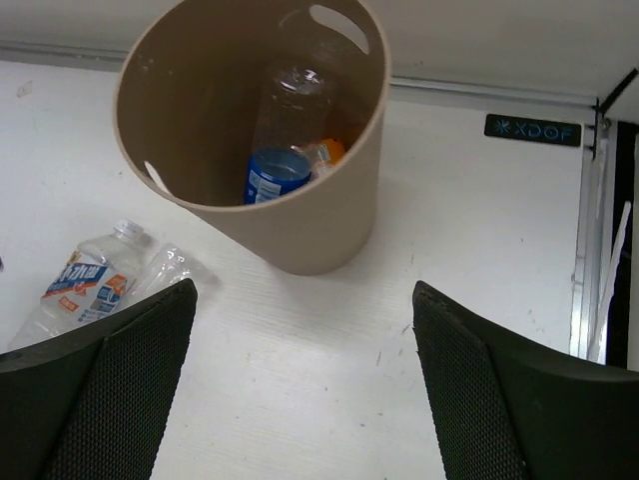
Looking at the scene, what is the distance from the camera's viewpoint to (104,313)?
460mm

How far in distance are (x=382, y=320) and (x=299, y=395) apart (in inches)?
4.87

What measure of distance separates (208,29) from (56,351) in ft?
0.996

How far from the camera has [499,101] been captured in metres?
0.501

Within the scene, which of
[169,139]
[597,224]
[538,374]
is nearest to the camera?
[538,374]

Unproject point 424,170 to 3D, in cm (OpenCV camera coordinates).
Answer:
(13.0, -9.3, 48.5)

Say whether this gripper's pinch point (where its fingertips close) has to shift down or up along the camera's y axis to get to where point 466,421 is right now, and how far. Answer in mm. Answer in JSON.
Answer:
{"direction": "down", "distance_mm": 26}

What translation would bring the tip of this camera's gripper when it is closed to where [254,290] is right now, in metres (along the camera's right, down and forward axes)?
(-0.073, 0.037, 0.323)

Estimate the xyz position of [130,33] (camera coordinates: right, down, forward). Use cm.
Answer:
(-28.9, -32.4, 59.0)

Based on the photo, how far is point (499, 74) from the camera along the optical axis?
496 millimetres

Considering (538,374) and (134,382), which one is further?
(134,382)

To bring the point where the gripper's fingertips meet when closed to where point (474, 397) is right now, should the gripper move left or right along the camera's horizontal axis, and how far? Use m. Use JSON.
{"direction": "right", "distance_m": 0.042}

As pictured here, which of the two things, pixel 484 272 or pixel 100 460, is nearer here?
pixel 100 460

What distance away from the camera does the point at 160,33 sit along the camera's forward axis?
11.47 inches

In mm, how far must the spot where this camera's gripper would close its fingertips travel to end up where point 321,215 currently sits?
132

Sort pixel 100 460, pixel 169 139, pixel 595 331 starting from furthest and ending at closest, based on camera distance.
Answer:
pixel 595 331, pixel 169 139, pixel 100 460

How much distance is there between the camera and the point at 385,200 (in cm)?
48.1

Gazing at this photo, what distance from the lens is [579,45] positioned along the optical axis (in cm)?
42.6

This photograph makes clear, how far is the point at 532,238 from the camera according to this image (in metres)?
0.439

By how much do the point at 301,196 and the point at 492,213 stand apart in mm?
311

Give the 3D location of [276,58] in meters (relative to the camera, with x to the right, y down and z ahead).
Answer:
(-0.039, -0.165, 0.343)

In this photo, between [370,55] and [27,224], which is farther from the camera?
[27,224]

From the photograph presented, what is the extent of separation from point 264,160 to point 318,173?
0.198 feet

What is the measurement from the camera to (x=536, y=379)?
6.4 cm

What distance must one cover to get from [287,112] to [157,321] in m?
0.271

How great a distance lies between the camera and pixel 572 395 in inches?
2.15

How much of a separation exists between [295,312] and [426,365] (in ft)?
1.105
